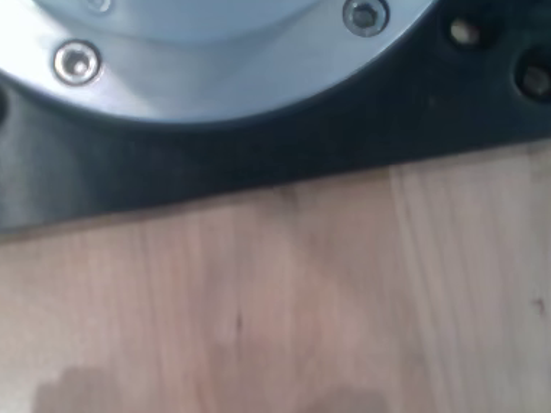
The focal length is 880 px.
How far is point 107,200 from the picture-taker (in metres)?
0.17

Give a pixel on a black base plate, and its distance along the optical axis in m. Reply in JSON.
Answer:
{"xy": [246, 168], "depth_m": 0.165}

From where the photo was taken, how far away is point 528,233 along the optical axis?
0.18m

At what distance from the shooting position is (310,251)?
7.08 inches

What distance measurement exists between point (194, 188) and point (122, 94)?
0.94 inches

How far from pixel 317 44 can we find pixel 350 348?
0.07 metres

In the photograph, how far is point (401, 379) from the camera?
7.02 inches

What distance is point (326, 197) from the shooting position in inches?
7.12

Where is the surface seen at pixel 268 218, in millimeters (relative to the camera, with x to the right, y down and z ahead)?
(-1, 3, 180)

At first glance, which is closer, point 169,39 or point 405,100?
point 169,39

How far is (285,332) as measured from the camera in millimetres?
178

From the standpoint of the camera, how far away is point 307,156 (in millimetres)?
165

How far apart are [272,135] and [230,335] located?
43mm

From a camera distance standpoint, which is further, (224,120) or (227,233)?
(227,233)

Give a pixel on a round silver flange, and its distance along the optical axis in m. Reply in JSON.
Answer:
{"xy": [203, 25], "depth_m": 0.124}

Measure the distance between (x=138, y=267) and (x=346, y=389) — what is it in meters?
0.05

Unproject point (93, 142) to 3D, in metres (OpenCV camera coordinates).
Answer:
(-0.034, -0.012, 0.166)

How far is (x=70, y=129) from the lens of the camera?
16.5cm

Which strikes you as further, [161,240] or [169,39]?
[161,240]
